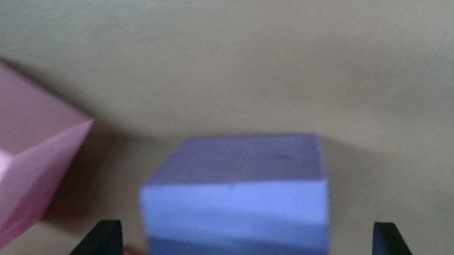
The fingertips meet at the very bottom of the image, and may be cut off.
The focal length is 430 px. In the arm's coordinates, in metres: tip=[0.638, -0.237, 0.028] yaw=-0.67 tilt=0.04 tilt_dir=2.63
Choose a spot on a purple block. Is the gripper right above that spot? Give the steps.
Purple block: pixel (239, 246)
Spot straight below the gripper: (247, 245)
Error right in the picture: about 0.001 m
Error up in the picture: about 0.012 m
Picture right, in the arm's axes = (cos(yaw), sin(yaw)) = (cos(-0.67), sin(-0.67)) = (0.784, -0.621)
Picture up, in the arm's axes = (-sin(yaw), cos(yaw)) = (0.621, 0.784)
Move = error right * picture right + error up * picture up = 0.001 * (0.784, -0.621) + 0.012 * (0.621, 0.784) = (0.008, 0.009) m
Goal = tip + move = (0.638, -0.237) + (0.008, 0.009) = (0.646, -0.228) m
Length of the move = sqrt(0.008^2 + 0.009^2) = 0.012 m
Lined up (within 0.02 m)? 0.012 < 0.02, so yes
